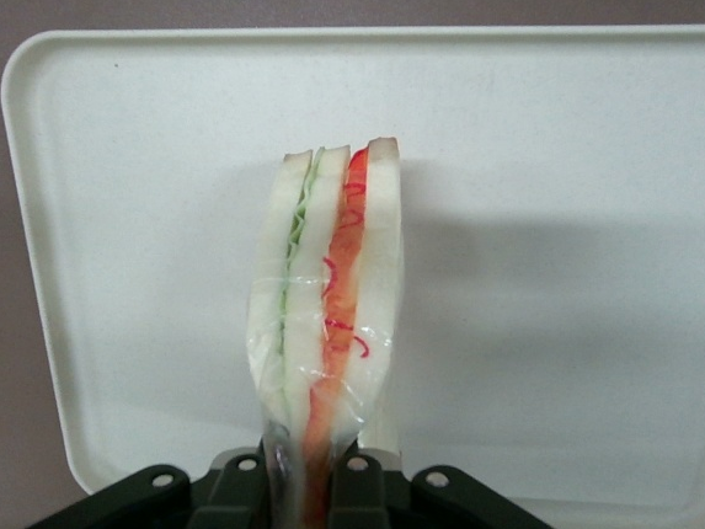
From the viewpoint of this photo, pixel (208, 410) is 0.276 m away.
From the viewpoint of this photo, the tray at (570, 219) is 0.231 m away.
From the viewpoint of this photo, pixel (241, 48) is 0.225 m away.
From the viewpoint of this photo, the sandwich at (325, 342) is 0.132 m away.
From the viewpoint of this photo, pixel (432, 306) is 0.248 m away.
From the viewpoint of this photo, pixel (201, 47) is 0.226 m away.
